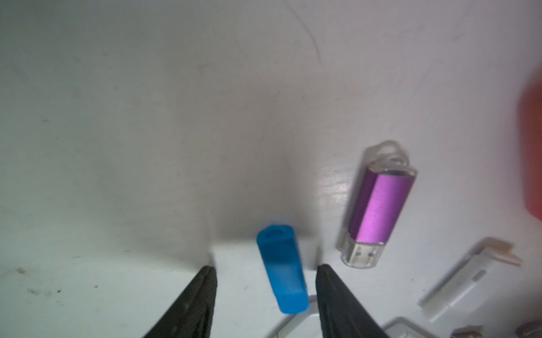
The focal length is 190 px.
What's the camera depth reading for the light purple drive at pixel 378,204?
7.5 cm
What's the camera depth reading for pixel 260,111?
6.6 cm
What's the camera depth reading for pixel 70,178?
7.6 cm
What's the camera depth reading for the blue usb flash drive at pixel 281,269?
9.0 cm
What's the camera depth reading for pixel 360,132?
7.0 cm
